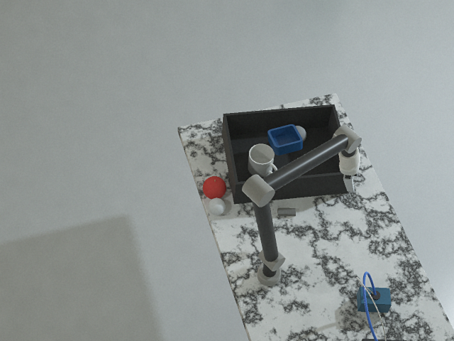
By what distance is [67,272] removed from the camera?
3316mm

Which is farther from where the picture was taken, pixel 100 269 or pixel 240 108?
pixel 240 108

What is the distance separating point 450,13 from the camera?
14.106ft

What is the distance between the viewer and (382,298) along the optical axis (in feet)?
8.048

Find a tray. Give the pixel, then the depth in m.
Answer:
(285, 139), 2.764 m

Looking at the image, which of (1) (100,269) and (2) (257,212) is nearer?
(2) (257,212)

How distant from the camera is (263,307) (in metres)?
2.484

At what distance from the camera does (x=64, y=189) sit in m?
3.552

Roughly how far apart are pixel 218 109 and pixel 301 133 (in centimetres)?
110.2

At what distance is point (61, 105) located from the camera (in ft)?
12.554

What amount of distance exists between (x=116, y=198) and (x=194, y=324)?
69.6 cm

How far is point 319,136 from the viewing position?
9.442ft

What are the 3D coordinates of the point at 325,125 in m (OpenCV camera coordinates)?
(0.362, -0.165, 2.895)

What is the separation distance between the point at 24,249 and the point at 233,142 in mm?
1116

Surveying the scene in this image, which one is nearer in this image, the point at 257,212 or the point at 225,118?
the point at 257,212

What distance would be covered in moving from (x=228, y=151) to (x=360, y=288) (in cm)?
64.9

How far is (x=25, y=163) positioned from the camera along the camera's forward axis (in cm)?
362.5

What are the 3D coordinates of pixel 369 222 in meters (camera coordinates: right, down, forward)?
(0.483, 0.176, 2.678)

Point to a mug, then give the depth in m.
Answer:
(261,160), 2.799 m
